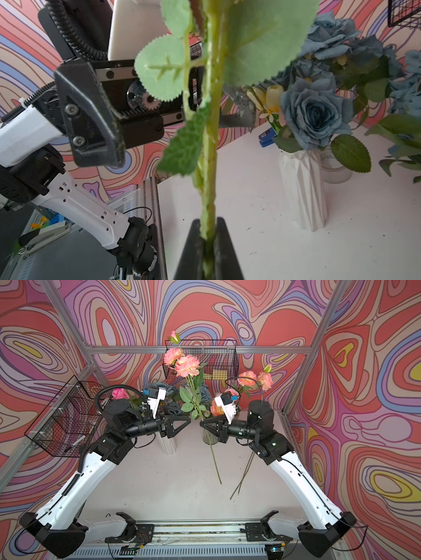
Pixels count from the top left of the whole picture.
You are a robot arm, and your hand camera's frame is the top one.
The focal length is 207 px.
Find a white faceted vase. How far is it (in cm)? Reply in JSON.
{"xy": [306, 183], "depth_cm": 41.3}
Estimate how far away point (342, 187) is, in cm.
54.4
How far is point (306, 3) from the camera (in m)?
0.073
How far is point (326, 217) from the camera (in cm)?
48.8
